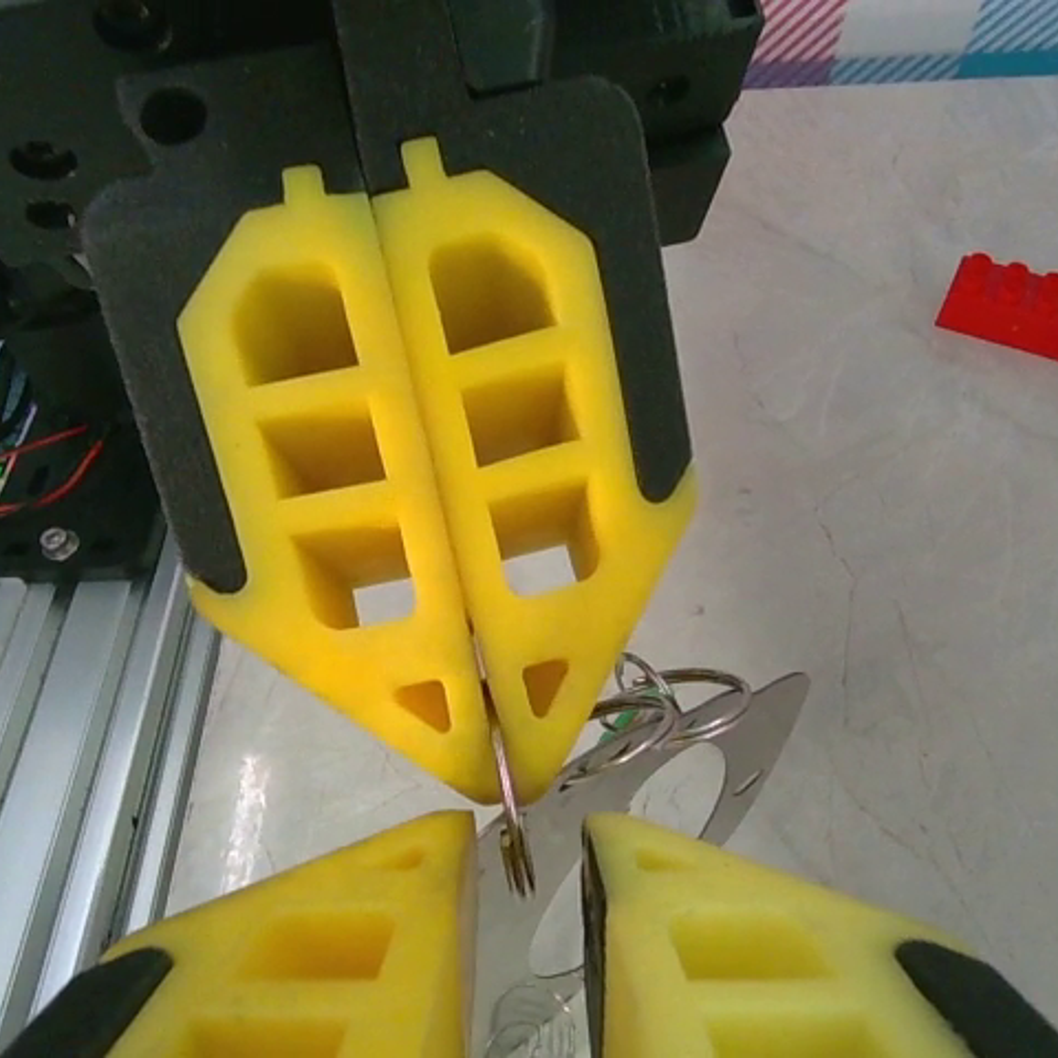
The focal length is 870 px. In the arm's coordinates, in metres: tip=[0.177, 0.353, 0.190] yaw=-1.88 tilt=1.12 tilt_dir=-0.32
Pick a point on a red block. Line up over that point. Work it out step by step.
Red block: at (1023, 309)
Where the gripper would land: (530, 858)
Gap right in the image ≈ 0.221 m
Gap up in the image ≈ 0.280 m
Image right, in the arm's axes = (cos(yaw), sin(yaw)) = (cos(-1.88), sin(-1.88)) = (-0.304, -0.953)
Image up, in the arm's axes = (-sin(yaw), cos(yaw)) = (0.953, -0.304)
Move = gap right * image right + gap up * image up = 0.221 * (-0.304, -0.953) + 0.280 * (0.953, -0.304) = (0.200, -0.296) m
New position = tip + move = (0.177, 0.353) + (0.200, -0.296) = (0.377, 0.057) m
Distance to move = sqrt(0.200^2 + (-0.296)^2) = 0.357 m
Lined up to begin with (within 0.02 m)? 0.357 >= 0.02, so no
